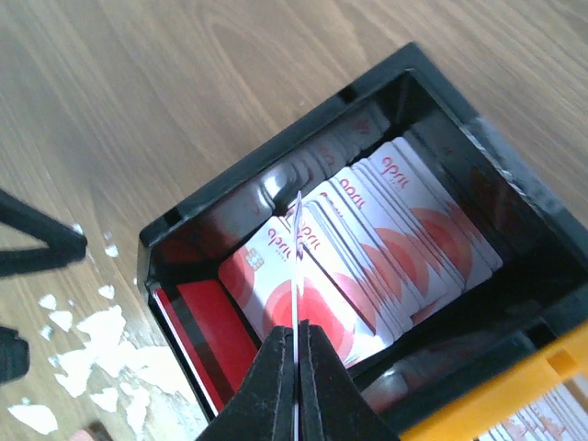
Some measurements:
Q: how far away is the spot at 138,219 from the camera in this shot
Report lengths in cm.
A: 24.5 centimeters.
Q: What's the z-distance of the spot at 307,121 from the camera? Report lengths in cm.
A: 14.8 centimeters.
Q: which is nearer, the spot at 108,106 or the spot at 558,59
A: The spot at 558,59.
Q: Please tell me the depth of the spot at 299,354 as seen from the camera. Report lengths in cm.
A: 7.7 centimeters.
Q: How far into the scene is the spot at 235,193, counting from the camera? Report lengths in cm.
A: 15.3 centimeters.
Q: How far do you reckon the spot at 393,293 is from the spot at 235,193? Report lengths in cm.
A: 9.7 centimeters.
